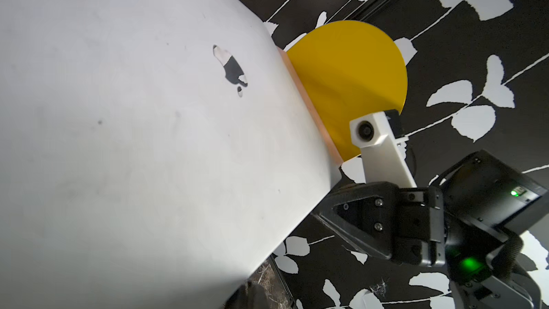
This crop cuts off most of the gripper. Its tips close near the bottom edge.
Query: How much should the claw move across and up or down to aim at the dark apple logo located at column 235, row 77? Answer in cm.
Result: 0.7 cm to the left / 6.7 cm up.
